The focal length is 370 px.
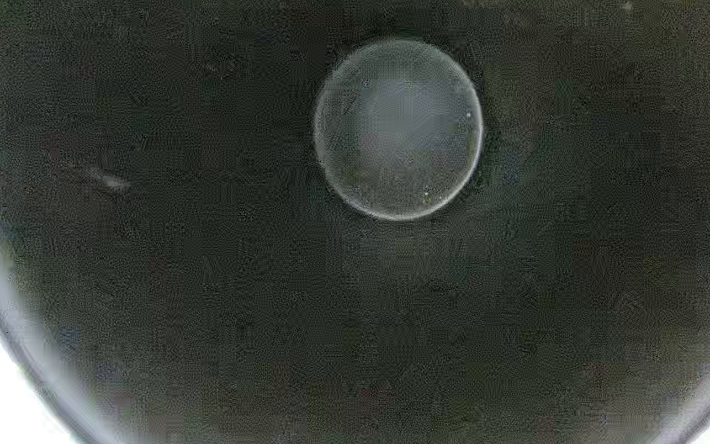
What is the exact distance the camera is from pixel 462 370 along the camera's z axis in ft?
0.23

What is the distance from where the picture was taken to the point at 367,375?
0.245ft

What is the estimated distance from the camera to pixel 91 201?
0.07 meters

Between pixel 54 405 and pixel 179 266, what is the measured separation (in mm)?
25

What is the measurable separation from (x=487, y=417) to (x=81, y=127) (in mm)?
77

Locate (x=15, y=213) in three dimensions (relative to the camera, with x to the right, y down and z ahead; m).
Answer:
(-0.044, -0.001, 0.056)

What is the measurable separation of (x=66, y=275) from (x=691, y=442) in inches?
3.30

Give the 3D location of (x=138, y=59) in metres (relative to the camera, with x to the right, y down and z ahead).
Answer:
(-0.037, -0.027, 0.070)

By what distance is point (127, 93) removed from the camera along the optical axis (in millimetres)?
70

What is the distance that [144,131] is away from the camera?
75mm

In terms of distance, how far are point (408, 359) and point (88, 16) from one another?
0.08m

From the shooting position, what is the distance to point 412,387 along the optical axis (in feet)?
0.23

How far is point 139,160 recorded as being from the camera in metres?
0.07

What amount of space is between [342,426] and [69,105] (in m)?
0.06

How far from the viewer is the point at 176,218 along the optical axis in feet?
0.26

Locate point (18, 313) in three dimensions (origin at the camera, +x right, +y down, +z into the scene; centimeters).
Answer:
(-4.1, 1.0, 5.4)

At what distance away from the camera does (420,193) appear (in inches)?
5.32
